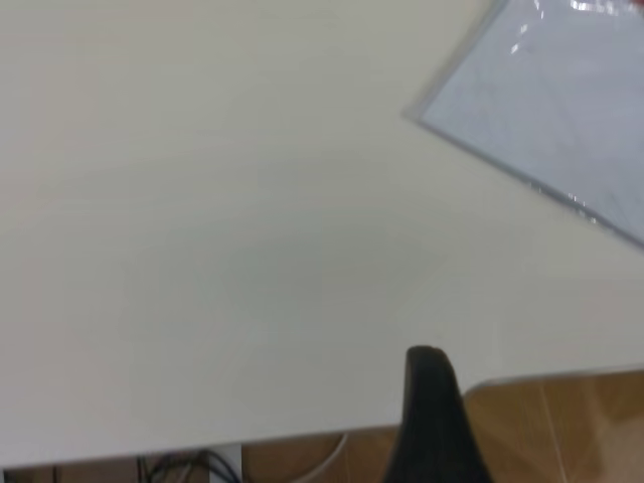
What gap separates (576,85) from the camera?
552mm

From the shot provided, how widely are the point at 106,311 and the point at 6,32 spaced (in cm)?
31.5

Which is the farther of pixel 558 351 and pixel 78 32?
pixel 78 32

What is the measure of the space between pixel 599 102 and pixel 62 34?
0.501 m

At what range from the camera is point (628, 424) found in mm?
1157

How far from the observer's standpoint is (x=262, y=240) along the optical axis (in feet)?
1.662

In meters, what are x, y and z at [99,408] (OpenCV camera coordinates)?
(-0.168, 0.117, 0.455)

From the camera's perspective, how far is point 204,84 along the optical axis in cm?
57.1

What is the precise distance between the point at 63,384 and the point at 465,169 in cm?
36.3

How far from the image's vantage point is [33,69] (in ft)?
1.910

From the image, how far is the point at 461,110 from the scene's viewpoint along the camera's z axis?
21.63 inches

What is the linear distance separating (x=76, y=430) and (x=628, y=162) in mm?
485

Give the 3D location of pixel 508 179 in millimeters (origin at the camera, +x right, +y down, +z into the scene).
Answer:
(152, -59, 524)

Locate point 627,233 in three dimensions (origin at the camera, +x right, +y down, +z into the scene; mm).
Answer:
(240, -12, 500)

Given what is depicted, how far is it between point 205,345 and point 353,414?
12.3 centimetres

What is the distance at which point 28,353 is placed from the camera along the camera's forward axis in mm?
473

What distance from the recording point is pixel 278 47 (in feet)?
1.921

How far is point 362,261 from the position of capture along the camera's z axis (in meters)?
0.497

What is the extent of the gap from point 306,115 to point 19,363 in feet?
1.015
